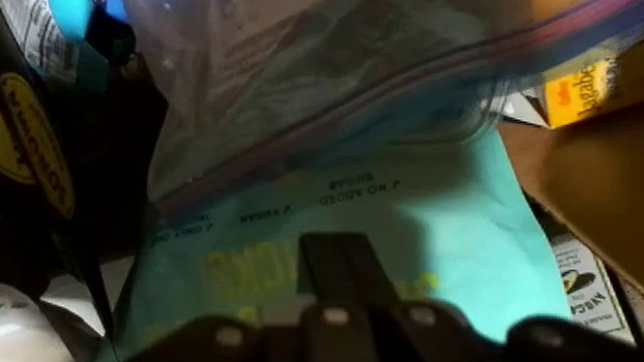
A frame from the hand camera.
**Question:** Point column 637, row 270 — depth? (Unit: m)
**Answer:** 0.338 meters from the camera.

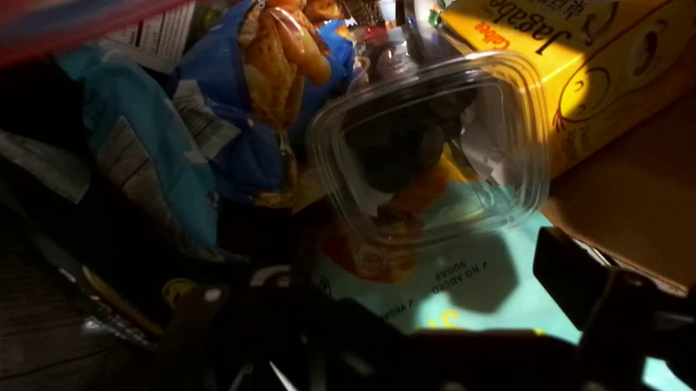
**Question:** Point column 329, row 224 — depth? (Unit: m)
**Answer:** 0.298 meters from the camera.

